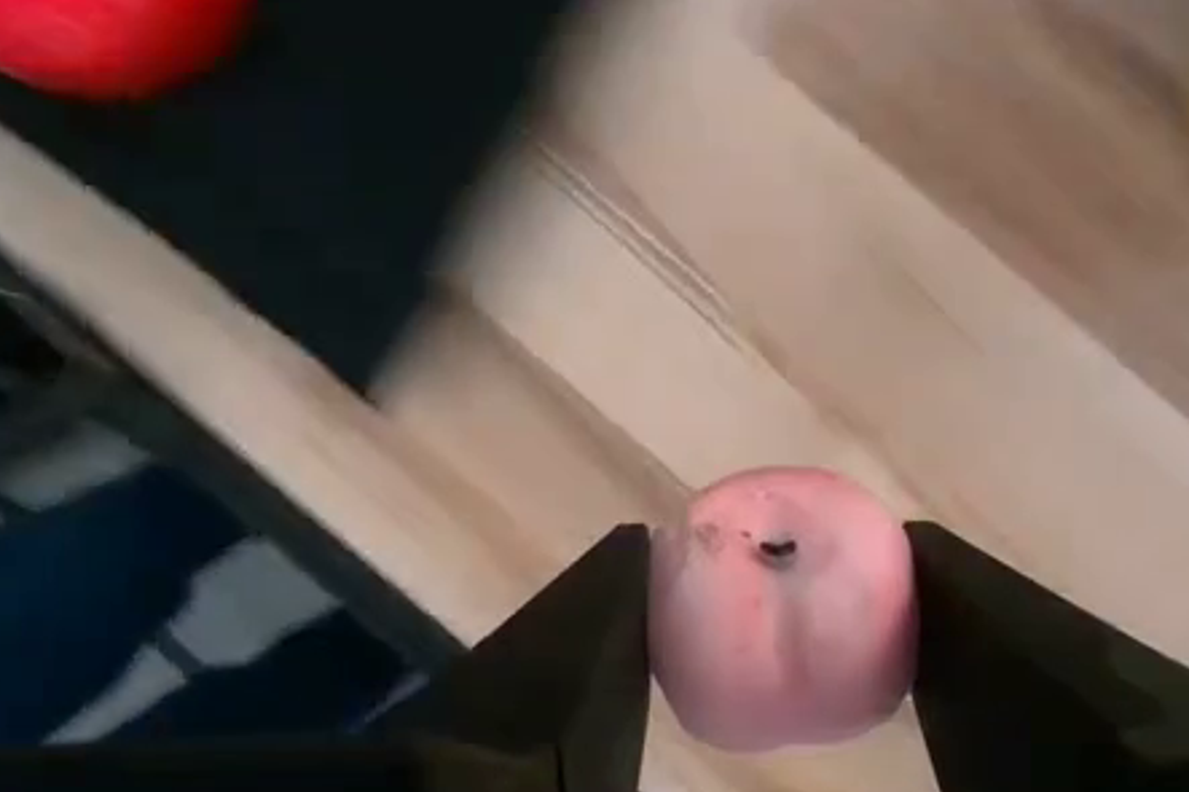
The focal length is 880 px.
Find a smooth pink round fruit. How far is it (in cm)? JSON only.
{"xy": [785, 624], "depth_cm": 8.7}
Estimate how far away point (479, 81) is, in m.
0.168
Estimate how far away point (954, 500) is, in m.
0.187
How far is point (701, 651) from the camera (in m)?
0.088
